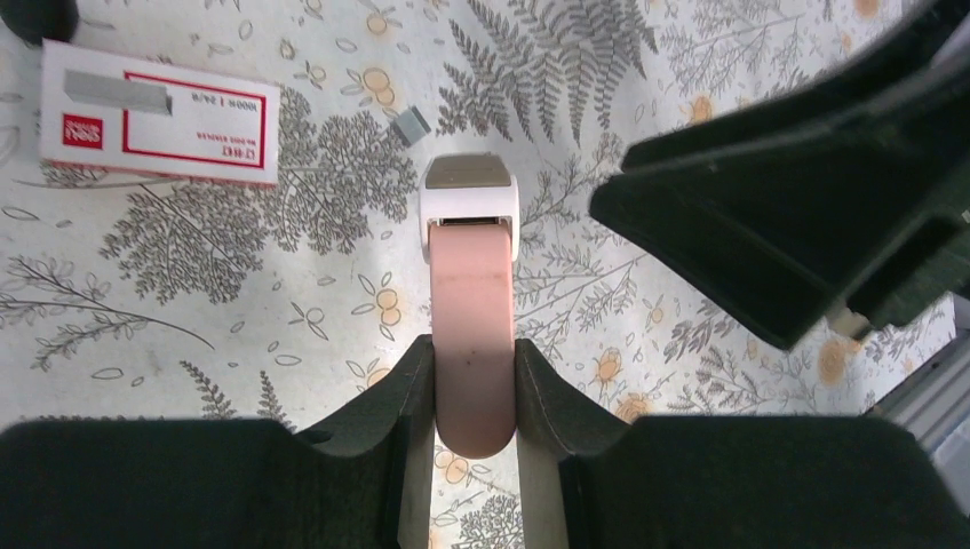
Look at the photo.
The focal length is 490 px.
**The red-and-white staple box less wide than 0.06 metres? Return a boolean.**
true

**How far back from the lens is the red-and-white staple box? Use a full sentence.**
The range from the camera to the red-and-white staple box is 0.16 metres.

